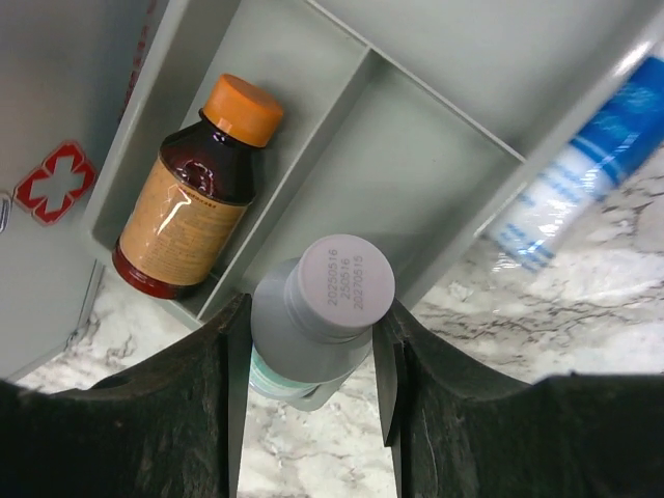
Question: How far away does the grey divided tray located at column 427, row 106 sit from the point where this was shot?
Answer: 16.8 centimeters

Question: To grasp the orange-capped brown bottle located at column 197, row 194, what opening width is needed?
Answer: 4.0 centimeters

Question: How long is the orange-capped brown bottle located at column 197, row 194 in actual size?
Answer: 10.1 centimeters

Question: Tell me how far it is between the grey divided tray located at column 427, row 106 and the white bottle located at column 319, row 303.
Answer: 10.3 centimeters

